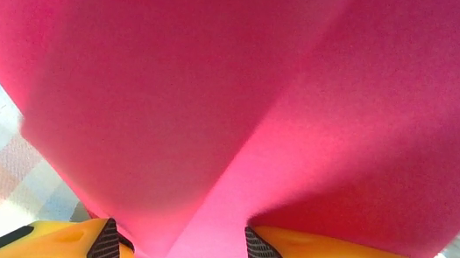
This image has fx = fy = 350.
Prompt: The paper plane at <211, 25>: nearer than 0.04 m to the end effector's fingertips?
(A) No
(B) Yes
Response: (A)

